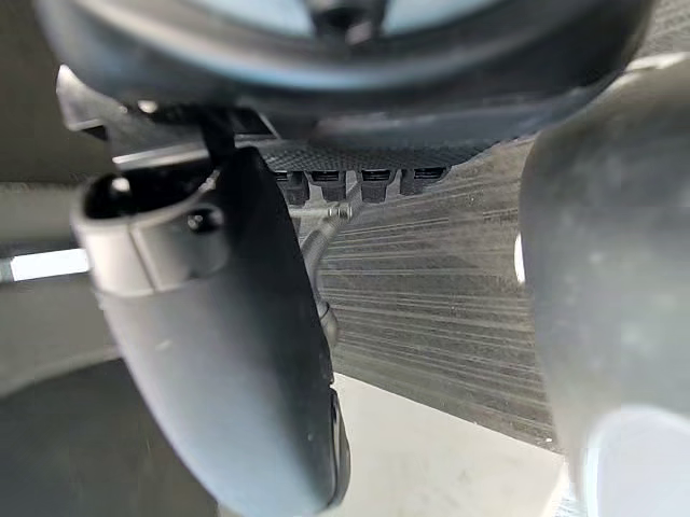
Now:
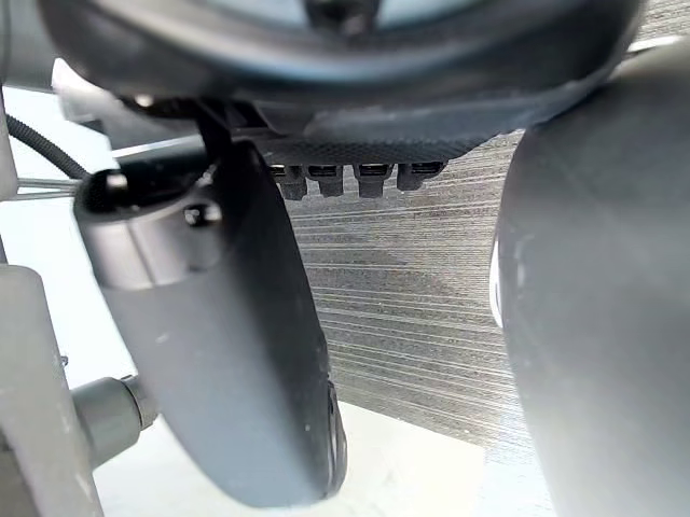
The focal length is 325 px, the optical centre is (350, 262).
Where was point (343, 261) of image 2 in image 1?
[414, 267]
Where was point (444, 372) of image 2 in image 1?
[522, 377]
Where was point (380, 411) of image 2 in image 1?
[456, 415]
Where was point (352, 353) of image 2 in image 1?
[425, 356]
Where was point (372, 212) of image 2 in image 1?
[440, 220]
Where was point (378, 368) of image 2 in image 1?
[453, 371]
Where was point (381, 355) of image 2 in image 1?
[454, 359]
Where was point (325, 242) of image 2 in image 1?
[396, 250]
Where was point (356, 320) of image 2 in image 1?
[428, 323]
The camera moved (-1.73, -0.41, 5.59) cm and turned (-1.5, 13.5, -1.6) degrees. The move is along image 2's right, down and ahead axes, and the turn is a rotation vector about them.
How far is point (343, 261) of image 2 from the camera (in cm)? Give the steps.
In image 1: (414, 267)
Lens distortion: small
Corrected for the turn = (414, 267) rotated by (1.5, -13.5, 1.6) degrees = (337, 259)
Disparity in x = 337 − 343 = -6 px, too small to triangulate
Estimated depth ≈ 72.1 cm
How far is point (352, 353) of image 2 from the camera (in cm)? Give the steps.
In image 1: (425, 356)
Lens distortion: small
Corrected for the turn = (425, 356) rotated by (1.5, -13.5, 1.6) degrees = (344, 346)
Disparity in x = 344 − 352 = -8 px, too small to triangulate
Estimated depth ≈ 76.3 cm
